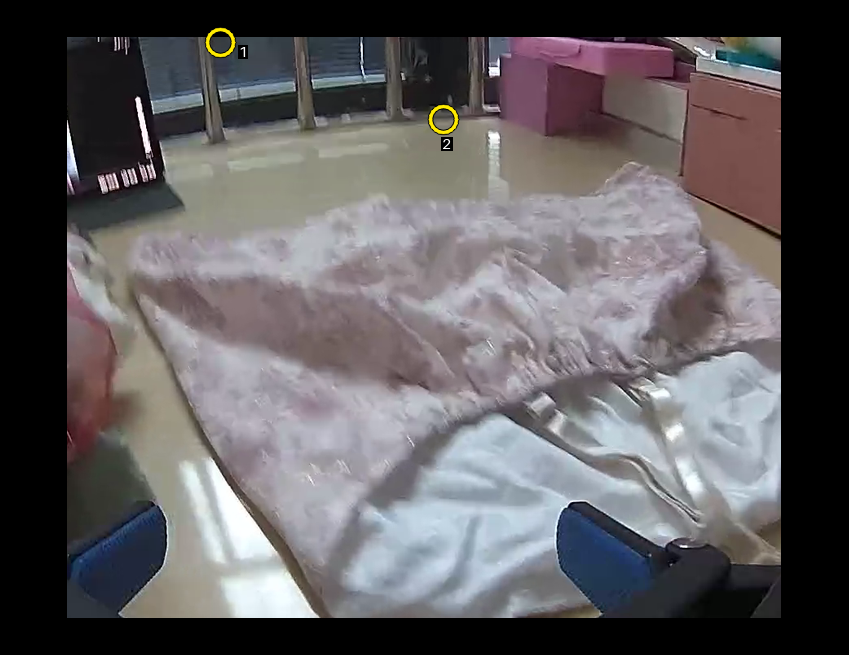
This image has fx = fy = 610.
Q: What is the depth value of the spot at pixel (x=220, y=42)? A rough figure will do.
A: roughly 76 cm
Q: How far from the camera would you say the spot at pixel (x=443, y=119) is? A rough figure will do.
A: roughly 88 cm
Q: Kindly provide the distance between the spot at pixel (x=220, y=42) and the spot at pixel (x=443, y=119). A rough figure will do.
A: roughly 35 cm
